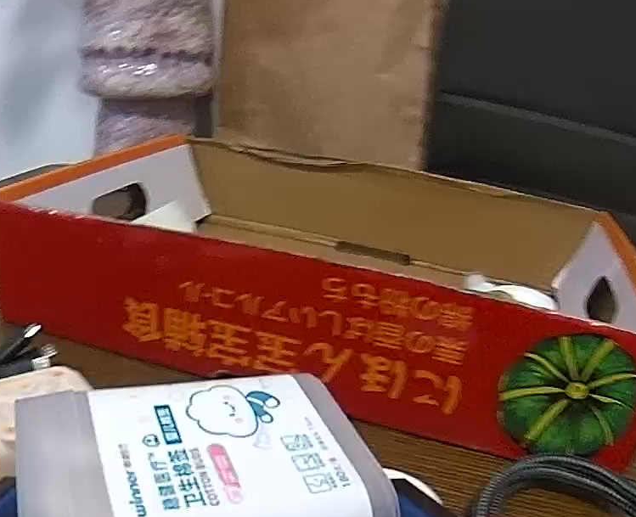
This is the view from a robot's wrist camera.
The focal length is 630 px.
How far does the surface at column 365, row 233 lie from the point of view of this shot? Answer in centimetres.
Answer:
48.4 centimetres.
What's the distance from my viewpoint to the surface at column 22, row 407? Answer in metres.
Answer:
0.128 metres.
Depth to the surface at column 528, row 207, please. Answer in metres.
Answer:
0.441 metres.
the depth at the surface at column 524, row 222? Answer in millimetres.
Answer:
444 millimetres.
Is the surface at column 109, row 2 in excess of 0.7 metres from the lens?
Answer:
No.
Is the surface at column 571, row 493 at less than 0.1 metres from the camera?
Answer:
No.
